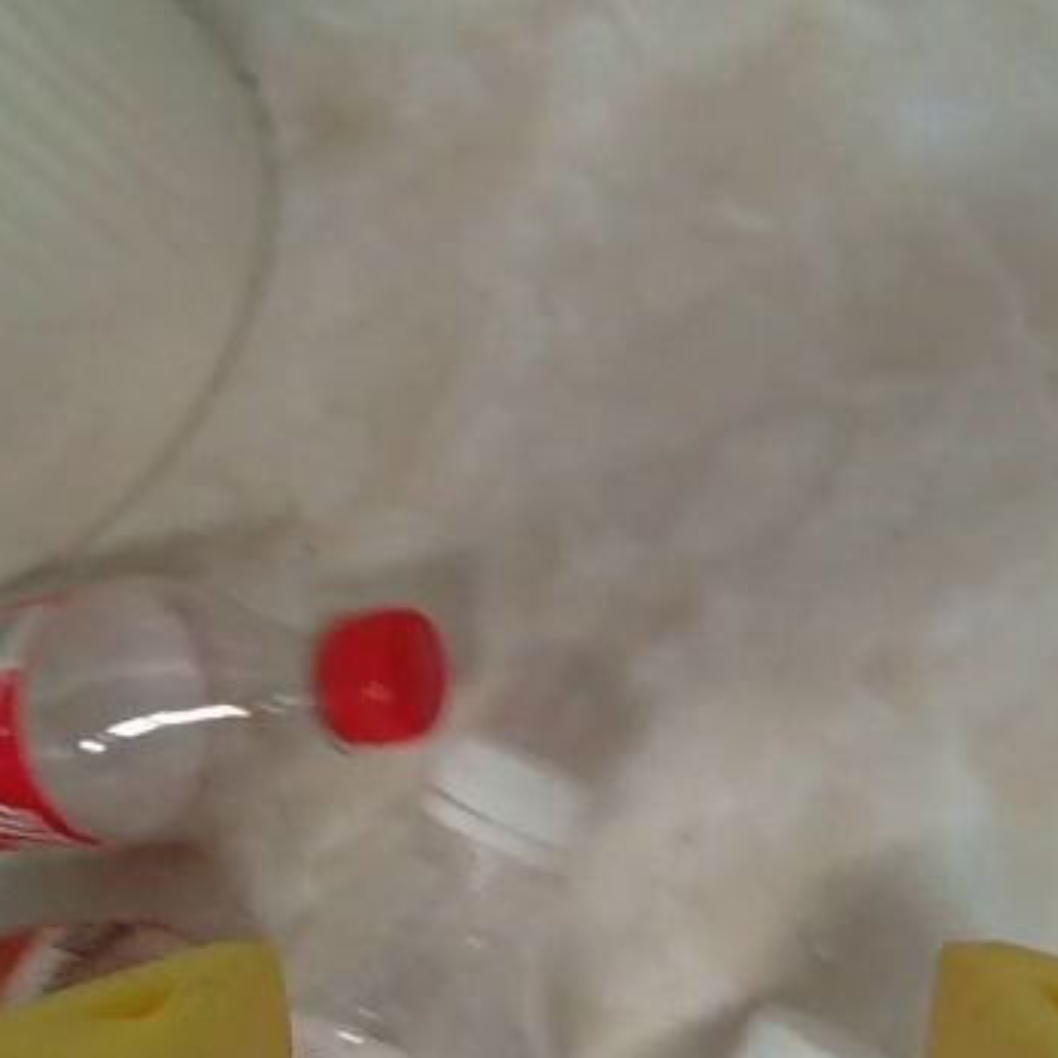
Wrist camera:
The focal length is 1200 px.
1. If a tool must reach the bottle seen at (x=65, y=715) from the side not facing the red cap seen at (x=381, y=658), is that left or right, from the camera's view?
left
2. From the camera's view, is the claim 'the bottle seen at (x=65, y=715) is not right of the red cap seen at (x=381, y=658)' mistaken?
no
